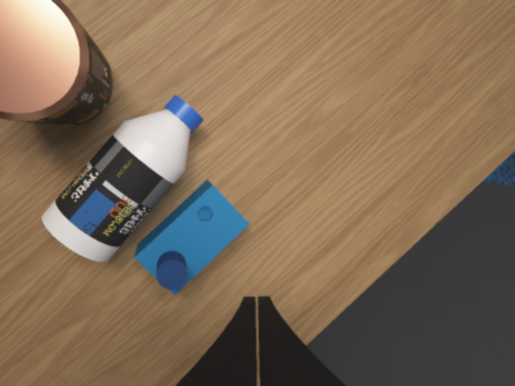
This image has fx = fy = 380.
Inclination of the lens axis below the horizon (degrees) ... 74°
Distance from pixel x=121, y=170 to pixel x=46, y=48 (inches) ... 3.6 inches
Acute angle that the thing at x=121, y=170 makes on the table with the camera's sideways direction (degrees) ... 48°
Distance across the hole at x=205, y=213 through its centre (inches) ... 0.5 inches
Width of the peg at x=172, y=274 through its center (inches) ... 0.9 inches
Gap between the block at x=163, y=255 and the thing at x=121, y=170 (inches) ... 0.5 inches
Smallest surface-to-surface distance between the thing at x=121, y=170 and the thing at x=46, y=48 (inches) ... 0.8 inches
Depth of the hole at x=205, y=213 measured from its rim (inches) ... 0.2 inches
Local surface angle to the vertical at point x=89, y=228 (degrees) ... 85°
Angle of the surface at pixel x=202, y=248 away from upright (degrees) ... 90°
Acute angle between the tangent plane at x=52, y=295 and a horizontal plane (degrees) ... 0°
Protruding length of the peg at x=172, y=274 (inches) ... 0.9 inches
